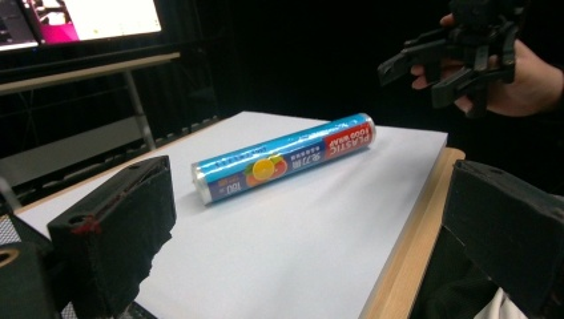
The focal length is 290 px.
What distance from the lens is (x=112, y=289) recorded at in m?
0.065

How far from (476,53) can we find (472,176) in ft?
0.906

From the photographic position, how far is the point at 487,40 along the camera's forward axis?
292 millimetres

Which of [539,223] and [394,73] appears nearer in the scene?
[539,223]

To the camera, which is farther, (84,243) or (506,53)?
(506,53)

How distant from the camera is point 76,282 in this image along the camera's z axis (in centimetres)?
6.0

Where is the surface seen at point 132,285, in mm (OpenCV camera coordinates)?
(-38, 32, 74)

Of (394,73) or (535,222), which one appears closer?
(535,222)

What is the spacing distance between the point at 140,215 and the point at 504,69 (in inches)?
12.84

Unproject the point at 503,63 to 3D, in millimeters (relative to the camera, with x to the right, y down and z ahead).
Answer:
(207, -91, 268)

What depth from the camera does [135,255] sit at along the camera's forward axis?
7.4 cm

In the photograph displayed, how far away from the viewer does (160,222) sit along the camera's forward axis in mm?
87

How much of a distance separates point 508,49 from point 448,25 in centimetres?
8.7

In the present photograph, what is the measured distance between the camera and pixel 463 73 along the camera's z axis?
0.274 m

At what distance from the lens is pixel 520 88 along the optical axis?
1.040ft

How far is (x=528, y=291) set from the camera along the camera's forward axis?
6.7 centimetres

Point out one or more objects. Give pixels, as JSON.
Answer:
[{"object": "roll", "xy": [286, 157]}]
